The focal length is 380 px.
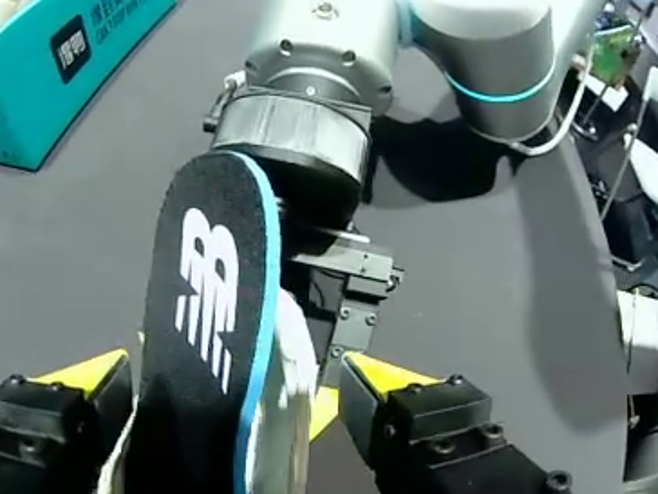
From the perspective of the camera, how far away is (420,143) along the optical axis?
0.378 m

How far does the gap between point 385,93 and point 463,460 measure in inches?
7.86

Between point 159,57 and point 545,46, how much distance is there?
410mm

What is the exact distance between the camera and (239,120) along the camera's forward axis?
13.6 cm

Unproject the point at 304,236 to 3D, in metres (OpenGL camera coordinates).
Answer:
(-0.012, 0.005, -0.190)

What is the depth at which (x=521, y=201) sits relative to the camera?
0.366m

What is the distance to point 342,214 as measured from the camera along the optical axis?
0.170 metres

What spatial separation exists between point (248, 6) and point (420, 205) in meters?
0.403

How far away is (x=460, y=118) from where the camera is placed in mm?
417

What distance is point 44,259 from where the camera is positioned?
24.2cm

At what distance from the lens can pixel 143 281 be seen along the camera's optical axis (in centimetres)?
25.3

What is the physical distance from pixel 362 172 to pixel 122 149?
266 mm

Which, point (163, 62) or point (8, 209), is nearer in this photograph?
point (8, 209)

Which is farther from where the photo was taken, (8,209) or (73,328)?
(8,209)

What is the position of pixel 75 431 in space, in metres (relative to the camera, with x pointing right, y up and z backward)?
(-0.051, -0.041, -0.061)

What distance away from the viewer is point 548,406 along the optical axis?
0.850 feet

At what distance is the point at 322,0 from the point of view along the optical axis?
188 millimetres

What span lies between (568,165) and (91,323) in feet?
1.772

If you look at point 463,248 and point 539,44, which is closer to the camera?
point 539,44

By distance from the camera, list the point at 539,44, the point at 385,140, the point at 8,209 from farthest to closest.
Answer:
the point at 385,140 → the point at 8,209 → the point at 539,44

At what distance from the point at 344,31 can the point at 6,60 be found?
260 mm

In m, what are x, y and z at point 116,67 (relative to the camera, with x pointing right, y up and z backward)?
(-0.243, 0.212, -0.364)

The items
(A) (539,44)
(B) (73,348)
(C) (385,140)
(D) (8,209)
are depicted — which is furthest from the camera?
(C) (385,140)
